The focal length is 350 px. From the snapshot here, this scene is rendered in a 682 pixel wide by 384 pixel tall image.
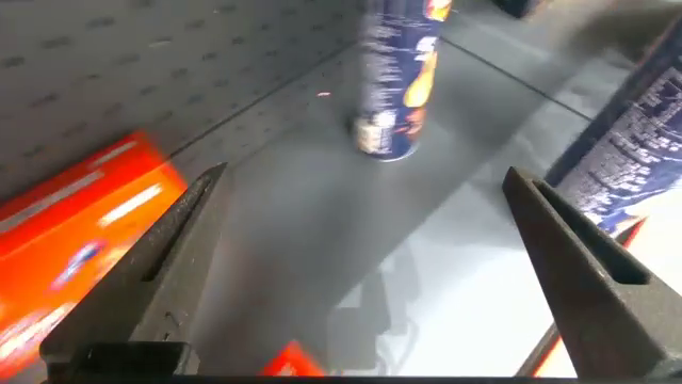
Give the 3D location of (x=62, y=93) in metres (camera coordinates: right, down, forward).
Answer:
(-0.162, -0.060, 0.199)

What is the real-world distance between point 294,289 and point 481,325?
0.472ft

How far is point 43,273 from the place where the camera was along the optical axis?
0.695 feet

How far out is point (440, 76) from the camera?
1.329 ft

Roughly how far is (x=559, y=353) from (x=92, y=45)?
362 mm

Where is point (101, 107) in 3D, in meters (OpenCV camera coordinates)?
(-0.154, -0.057, 0.219)

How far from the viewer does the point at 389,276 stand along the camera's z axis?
28.0 centimetres

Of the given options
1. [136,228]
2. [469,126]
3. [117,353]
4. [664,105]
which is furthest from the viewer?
[469,126]

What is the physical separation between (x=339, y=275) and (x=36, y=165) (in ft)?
0.707

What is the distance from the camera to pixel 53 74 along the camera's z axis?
7.49 inches

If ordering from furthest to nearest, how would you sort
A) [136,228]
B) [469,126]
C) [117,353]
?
[469,126]
[136,228]
[117,353]

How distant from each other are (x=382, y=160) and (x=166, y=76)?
0.641 feet

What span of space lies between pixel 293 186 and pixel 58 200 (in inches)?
6.83

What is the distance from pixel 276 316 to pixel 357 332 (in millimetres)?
62

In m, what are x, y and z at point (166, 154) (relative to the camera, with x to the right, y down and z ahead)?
(-0.140, -0.034, 0.276)

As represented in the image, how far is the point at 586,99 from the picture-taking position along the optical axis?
38.9cm

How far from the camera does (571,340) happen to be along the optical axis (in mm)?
88

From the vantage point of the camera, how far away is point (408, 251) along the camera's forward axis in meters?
0.292

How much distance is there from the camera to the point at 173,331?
0.263 feet

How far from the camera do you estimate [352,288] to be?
10.82 inches

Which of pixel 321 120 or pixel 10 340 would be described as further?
pixel 321 120
